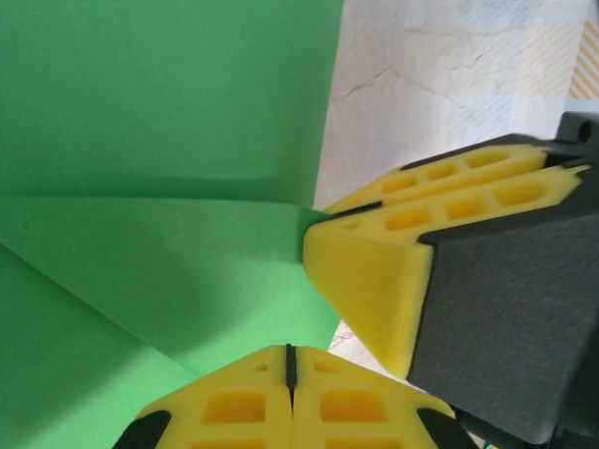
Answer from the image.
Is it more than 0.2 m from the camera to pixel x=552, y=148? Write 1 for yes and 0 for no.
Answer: 0
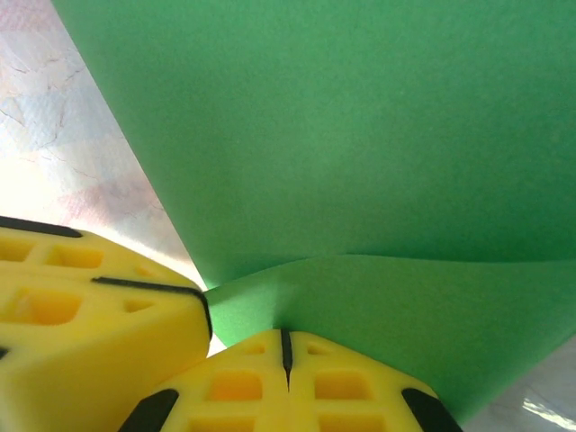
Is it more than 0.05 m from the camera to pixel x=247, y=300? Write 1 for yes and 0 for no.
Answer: 1
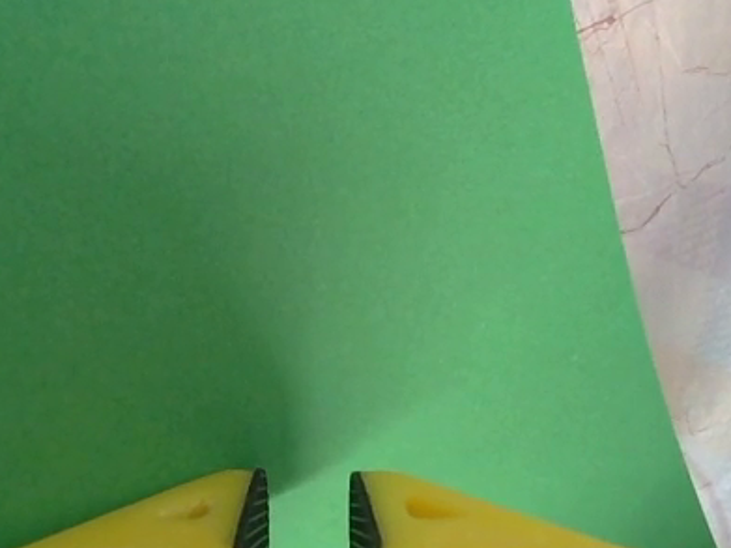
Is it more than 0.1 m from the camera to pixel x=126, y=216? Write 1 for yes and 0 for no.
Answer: 0
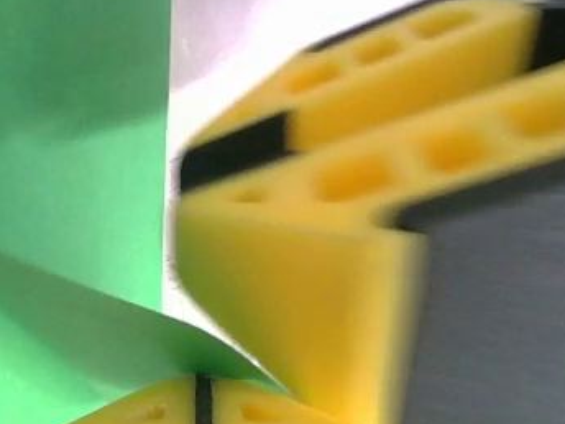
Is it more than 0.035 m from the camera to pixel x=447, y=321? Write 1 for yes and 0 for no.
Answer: 1
